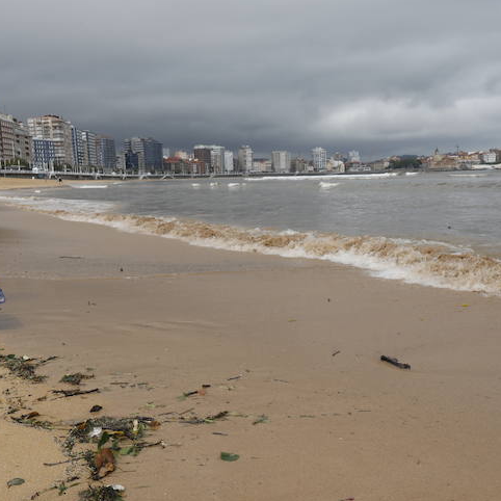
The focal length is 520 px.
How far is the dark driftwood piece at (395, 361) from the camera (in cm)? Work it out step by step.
Opposite edges: (379, 356), (410, 368)
True size: about 24.1 cm
Apparent size = sqrt((410 - 379)^2 + (368 - 356)^2) = 33 px
Depth = focal length * true size / apparent size = 520 * 24.1 / 33 = 379.8 cm
